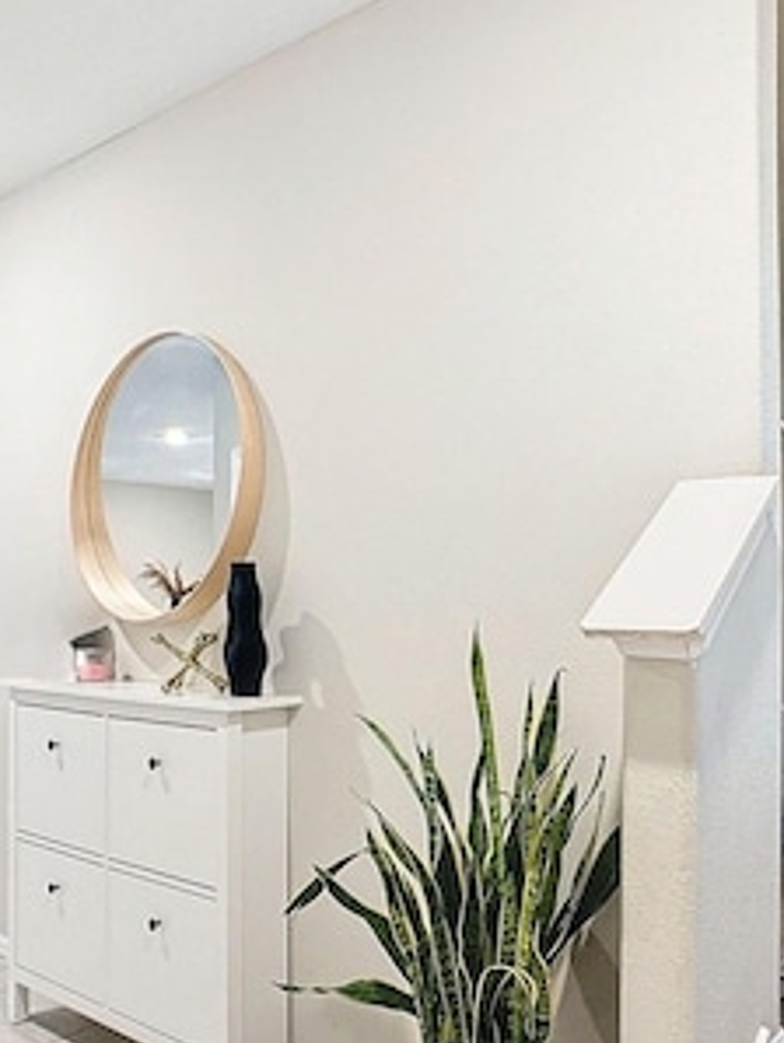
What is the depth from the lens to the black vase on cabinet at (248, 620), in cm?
212.9
